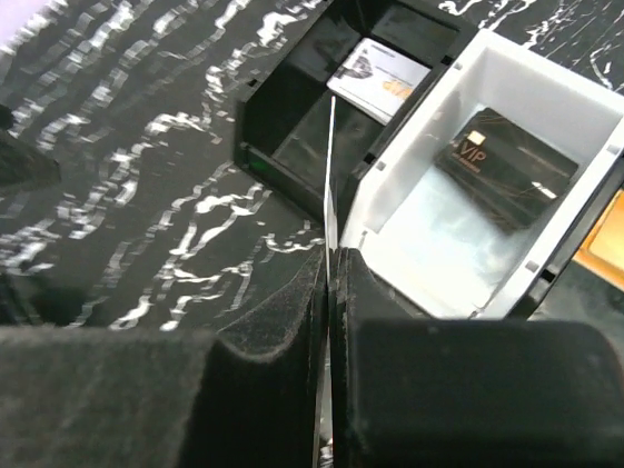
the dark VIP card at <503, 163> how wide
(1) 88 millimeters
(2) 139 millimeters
(1) 88 millimeters
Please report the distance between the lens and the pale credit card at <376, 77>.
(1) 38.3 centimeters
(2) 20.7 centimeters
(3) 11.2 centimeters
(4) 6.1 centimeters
(1) 38.3 centimeters
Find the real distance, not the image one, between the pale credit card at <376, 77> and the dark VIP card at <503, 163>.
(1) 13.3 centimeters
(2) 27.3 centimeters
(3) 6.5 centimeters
(1) 13.3 centimeters
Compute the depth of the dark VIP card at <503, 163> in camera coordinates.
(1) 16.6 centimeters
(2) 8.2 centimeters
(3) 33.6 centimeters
(3) 33.6 centimeters
